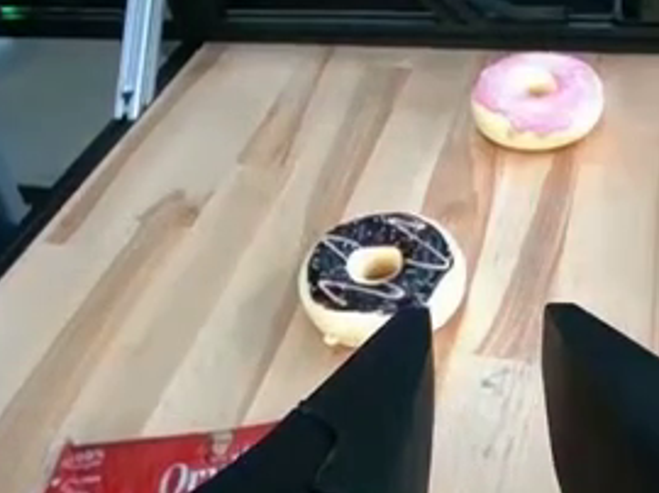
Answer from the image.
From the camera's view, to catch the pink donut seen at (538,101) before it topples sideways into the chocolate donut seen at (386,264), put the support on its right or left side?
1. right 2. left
2.
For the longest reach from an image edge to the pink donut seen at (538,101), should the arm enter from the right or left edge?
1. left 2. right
1.
